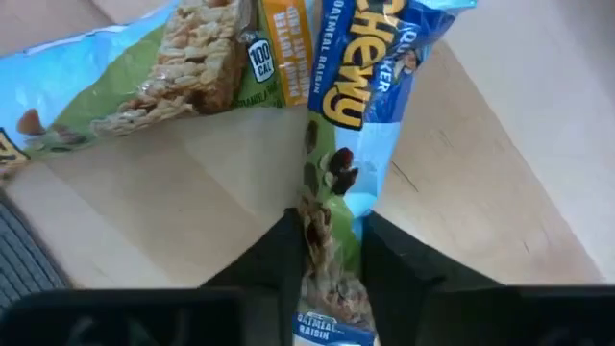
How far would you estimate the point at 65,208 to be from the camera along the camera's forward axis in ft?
0.38

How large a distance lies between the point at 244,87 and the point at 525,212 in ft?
0.35

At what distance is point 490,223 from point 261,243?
8.6 centimetres

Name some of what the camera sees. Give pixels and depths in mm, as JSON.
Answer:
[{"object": "blue Chewy oatmeal raisin bar", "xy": [357, 125], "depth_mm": 78}]

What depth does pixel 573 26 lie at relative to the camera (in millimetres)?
94

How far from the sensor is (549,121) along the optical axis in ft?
0.34

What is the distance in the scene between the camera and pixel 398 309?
0.236 ft

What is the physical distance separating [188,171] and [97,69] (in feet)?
0.14

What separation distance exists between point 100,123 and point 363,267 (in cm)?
8.5

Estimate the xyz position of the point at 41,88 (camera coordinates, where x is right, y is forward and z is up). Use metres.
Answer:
(-0.069, 0.081, 0.021)

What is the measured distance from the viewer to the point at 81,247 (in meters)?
0.12

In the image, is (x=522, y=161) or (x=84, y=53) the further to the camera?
(x=522, y=161)

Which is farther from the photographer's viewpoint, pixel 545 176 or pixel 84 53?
pixel 545 176

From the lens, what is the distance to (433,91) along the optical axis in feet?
0.33

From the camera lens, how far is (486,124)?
103mm

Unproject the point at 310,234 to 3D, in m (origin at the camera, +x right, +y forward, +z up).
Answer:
(0.002, 0.092, -0.019)

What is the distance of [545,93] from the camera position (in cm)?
10.0

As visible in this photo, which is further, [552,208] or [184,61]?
[552,208]
